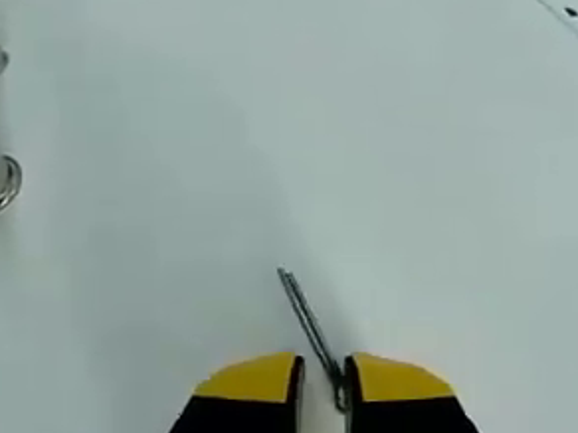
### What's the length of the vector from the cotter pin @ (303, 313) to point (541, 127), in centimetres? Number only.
13.7

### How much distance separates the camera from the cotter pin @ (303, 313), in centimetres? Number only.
13.4

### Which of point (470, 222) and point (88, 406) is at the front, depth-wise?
point (88, 406)

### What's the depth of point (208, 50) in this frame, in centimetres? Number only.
18.2

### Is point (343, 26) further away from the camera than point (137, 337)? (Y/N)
Y

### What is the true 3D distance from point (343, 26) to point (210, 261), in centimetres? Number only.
13.1

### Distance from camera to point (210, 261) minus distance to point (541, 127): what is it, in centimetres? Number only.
-2.6

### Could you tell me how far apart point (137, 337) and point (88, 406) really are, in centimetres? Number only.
3.1

